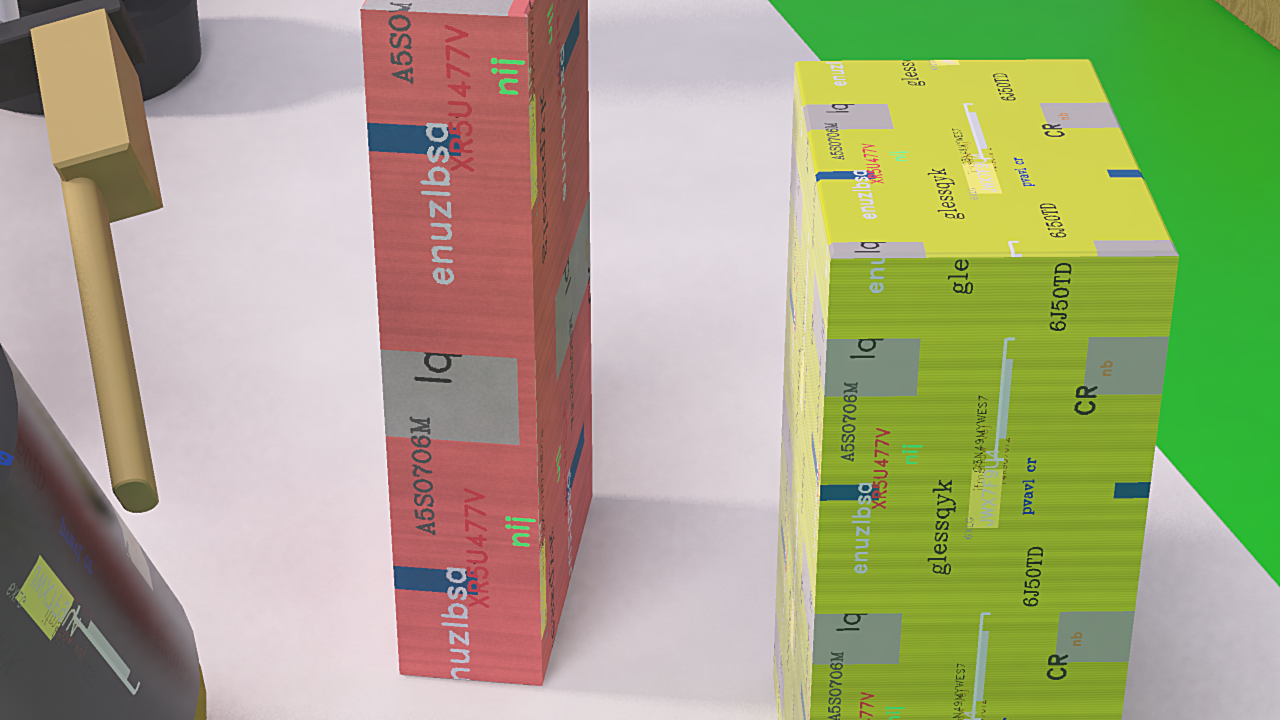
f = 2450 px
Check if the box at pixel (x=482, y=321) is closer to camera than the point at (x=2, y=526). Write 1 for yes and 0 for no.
0

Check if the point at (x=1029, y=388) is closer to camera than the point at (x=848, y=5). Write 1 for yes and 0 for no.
1

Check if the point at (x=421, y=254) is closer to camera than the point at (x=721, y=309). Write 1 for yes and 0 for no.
1

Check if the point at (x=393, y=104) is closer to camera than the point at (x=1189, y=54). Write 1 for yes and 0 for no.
1

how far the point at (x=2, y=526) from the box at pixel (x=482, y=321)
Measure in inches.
6.2 inches.

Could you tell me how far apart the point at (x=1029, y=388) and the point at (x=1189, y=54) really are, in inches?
90.1 inches.

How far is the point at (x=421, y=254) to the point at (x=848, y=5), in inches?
90.0 inches.

